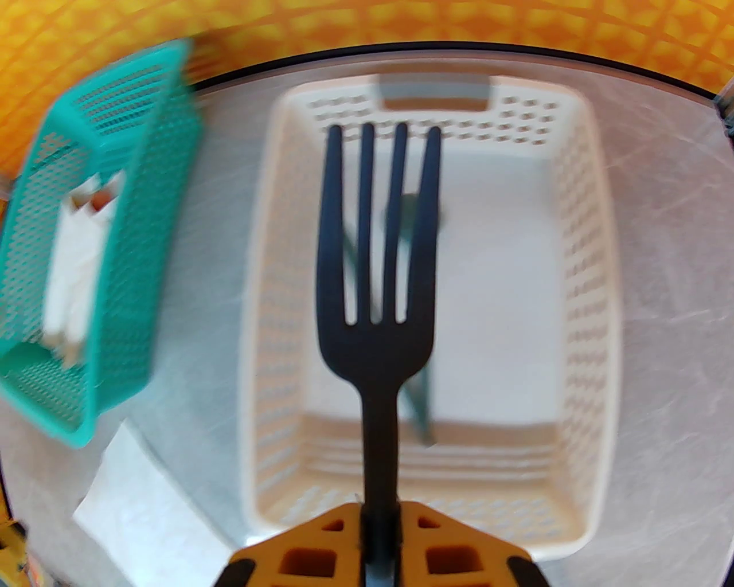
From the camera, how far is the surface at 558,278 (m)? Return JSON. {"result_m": 0.263}
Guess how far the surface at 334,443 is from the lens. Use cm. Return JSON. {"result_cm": 27.8}
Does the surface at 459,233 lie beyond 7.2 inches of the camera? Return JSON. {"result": true}
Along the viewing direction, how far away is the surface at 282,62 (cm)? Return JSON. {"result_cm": 33.5}
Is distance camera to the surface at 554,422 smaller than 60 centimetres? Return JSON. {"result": true}
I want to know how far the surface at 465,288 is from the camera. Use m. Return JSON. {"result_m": 0.274}
